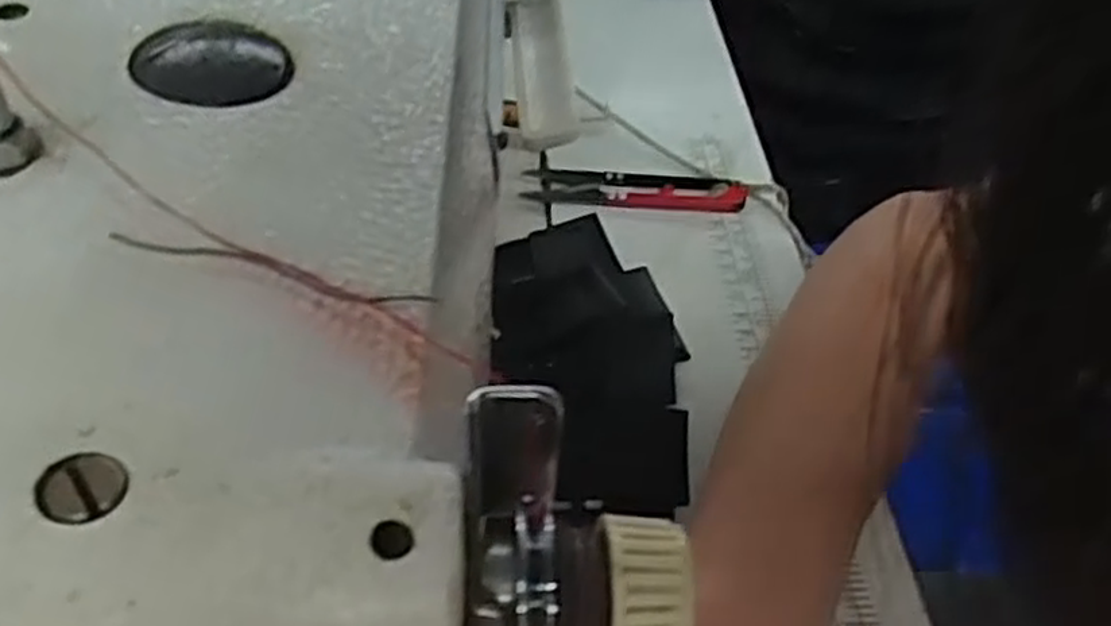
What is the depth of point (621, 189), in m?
0.459
